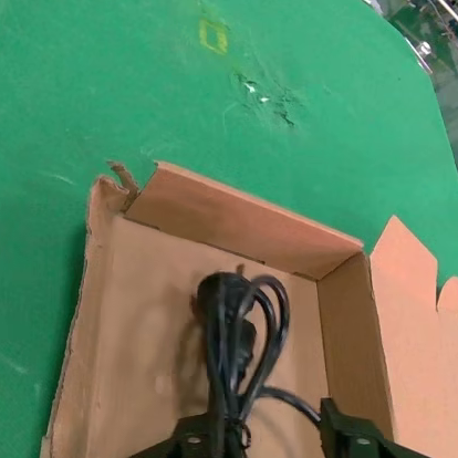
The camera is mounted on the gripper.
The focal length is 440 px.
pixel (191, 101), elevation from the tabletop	0 mm
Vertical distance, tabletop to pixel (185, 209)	30 mm
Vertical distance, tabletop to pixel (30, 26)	0 mm
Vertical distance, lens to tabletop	240 mm
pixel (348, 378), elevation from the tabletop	20 mm
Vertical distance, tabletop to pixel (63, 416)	40 mm
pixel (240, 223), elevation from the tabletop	34 mm
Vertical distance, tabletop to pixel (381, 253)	52 mm
